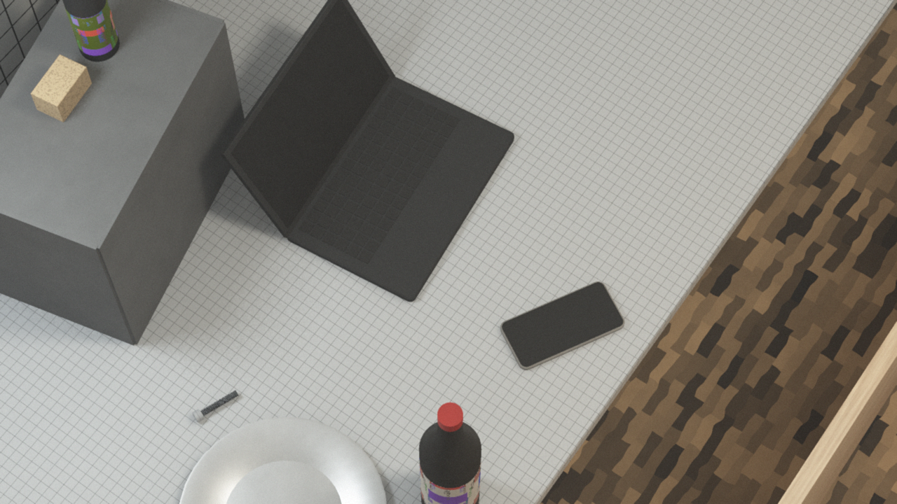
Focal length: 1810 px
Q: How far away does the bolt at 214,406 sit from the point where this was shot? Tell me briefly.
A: Looks like 2.40 m.
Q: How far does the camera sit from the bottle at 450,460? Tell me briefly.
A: 2.15 m, roughly.
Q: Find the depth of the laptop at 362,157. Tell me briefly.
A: Roughly 2.57 m from the viewpoint.
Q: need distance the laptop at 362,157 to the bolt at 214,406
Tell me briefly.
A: 0.42 m
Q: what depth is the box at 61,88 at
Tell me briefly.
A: Its depth is about 2.24 m.
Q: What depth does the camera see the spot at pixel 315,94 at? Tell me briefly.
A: 2.50 m or so.
